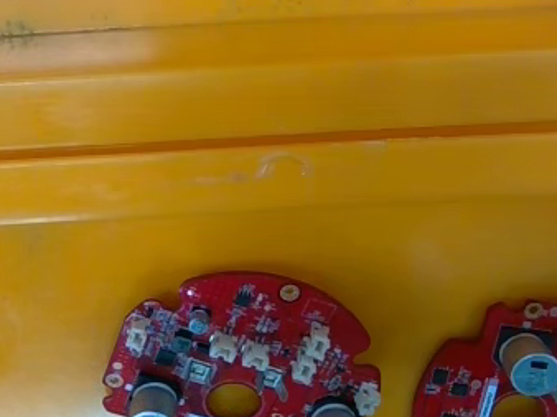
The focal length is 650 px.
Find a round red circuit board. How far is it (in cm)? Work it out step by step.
Location: (264, 333)
Edge pixels: (106, 374), (378, 374)
Size in the image = 378 − 106 = 272 px
Real size ≈ 9.4 cm
Depth = focal length × real size / size in the image = 650 × 9.4 / 272 = 22.5 cm
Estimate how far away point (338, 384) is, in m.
0.224
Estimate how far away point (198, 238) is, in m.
0.215
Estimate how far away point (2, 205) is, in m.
0.141
